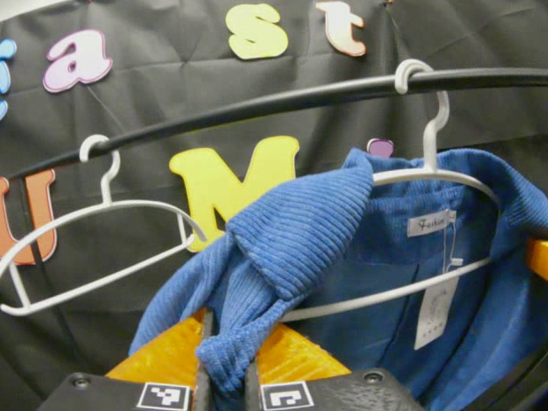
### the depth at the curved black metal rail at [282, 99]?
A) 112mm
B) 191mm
B

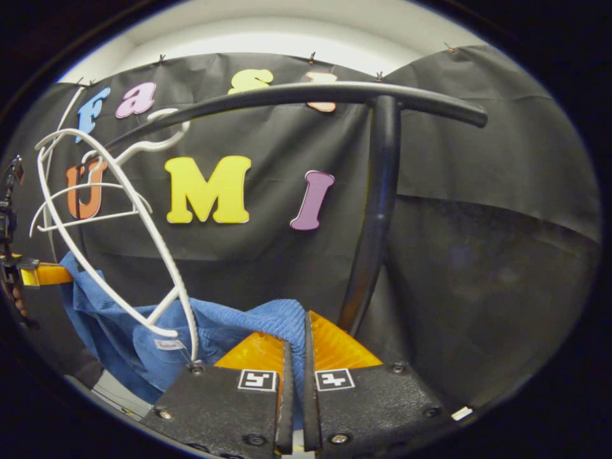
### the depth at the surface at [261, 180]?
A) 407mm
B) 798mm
B

